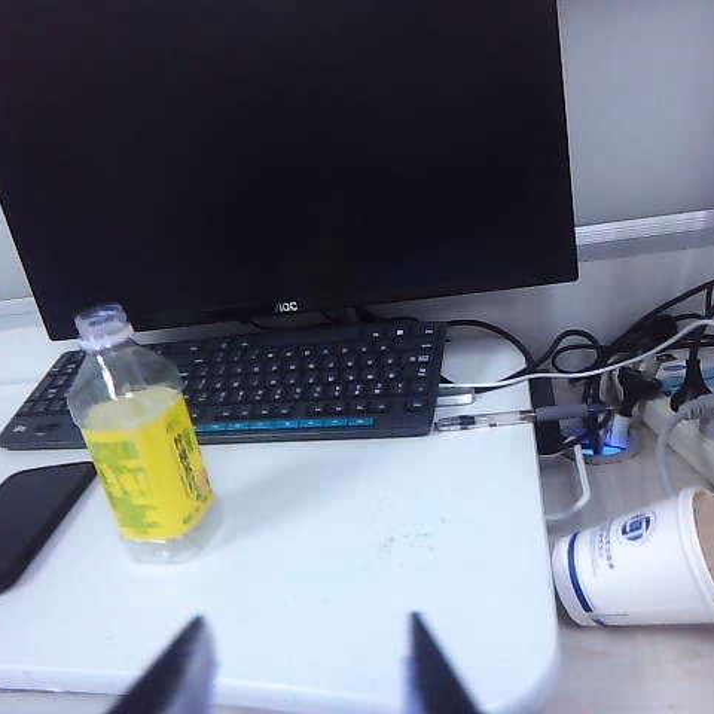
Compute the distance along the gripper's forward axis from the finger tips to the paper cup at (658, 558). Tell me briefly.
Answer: That'd be 0.193 m.
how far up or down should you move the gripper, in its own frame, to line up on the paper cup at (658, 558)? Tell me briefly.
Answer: It's 0.200 m down in the gripper's frame.
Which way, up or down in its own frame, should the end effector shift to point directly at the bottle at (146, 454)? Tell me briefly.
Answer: Move down.
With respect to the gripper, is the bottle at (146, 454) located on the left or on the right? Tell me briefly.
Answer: It's left for the bottle at (146, 454).
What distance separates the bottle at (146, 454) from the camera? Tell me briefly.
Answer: It's about 0.424 m away.
